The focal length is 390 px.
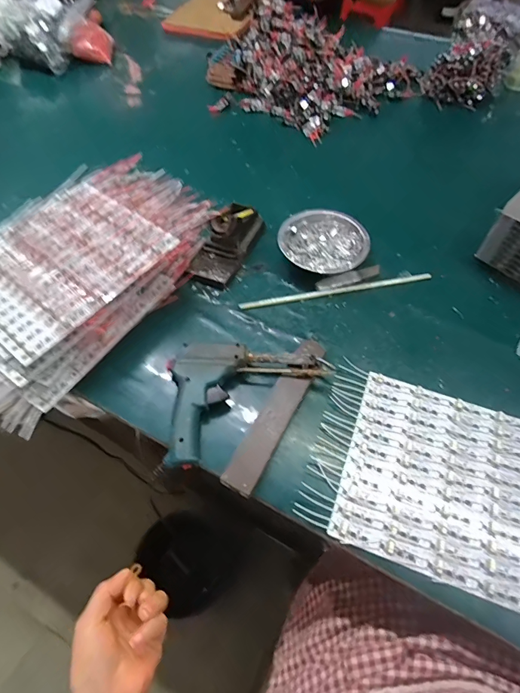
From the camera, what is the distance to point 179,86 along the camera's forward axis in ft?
3.15

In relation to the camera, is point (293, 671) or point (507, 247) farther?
point (507, 247)

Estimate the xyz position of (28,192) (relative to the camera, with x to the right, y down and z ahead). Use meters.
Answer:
(-0.472, -0.315, 0.800)

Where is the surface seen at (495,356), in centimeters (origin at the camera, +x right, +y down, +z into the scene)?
(30.4, 1.3, 50.4)

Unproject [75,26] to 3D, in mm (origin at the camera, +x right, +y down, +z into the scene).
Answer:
(-441, -763, 933)

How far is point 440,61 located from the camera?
2.694 feet

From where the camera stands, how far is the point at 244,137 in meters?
0.78

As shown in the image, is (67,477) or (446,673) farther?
(67,477)

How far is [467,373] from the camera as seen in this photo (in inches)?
19.22

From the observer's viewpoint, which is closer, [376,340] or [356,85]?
[376,340]

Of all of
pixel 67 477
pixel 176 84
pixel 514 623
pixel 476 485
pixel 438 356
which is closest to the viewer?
pixel 514 623

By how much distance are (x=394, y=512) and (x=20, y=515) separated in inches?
42.79

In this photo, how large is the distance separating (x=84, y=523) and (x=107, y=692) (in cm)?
86.8

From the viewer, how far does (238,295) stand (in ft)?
1.84

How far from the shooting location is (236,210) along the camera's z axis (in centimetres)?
61.8

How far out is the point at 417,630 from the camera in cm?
41.4

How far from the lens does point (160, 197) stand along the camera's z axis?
54.4 cm

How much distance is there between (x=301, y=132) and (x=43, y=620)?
1224mm

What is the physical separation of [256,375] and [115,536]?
88.3 centimetres

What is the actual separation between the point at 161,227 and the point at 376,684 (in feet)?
1.80

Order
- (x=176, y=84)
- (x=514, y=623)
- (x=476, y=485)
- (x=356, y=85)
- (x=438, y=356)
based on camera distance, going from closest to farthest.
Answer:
(x=514, y=623) < (x=476, y=485) < (x=438, y=356) < (x=356, y=85) < (x=176, y=84)

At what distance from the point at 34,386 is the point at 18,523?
2.830ft

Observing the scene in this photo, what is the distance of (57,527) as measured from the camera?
3.565 feet
